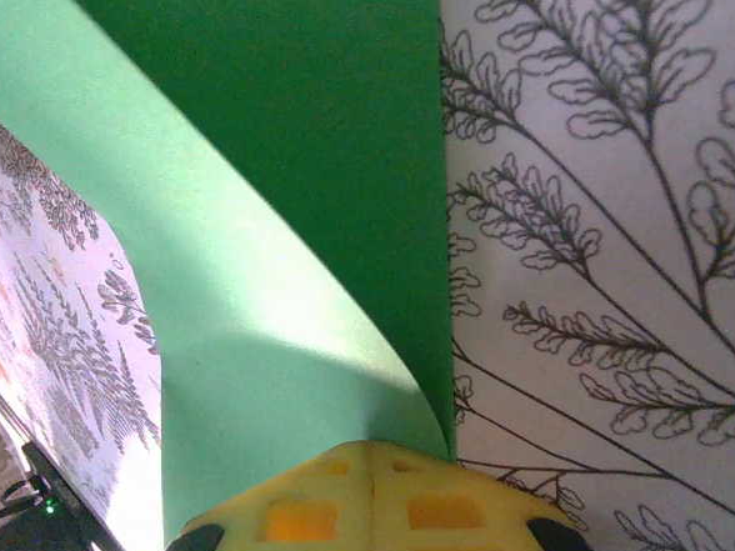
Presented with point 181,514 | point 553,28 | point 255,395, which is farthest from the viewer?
point 181,514

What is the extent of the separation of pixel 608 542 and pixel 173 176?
9.1 cm

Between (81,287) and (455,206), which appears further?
(81,287)

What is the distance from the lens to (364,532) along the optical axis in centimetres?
6.0

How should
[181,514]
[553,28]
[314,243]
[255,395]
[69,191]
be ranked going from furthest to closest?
[181,514] > [69,191] > [255,395] > [314,243] > [553,28]

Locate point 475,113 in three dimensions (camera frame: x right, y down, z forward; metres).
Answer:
(0.012, -0.018, 0.054)

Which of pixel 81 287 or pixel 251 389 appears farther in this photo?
pixel 81 287

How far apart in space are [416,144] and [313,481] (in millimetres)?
51

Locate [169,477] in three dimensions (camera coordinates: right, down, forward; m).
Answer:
(-0.068, 0.069, 0.166)

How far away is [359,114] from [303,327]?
43 millimetres

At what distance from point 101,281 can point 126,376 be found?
4.2cm

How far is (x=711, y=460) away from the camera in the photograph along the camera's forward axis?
0.051 metres

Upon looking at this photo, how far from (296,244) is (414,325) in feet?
0.078

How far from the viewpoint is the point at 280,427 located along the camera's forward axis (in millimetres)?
110

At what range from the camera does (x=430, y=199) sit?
0.201 ft

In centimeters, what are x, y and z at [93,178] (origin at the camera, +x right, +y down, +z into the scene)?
(-6.3, -2.2, 11.2)

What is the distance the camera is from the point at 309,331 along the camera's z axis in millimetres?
88

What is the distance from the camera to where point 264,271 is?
89mm

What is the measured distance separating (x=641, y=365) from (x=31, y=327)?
29.7 cm

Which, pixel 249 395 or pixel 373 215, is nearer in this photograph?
pixel 373 215

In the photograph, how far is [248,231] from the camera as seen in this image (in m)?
0.086

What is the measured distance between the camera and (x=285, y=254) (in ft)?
0.270

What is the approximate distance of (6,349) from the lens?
35.2cm
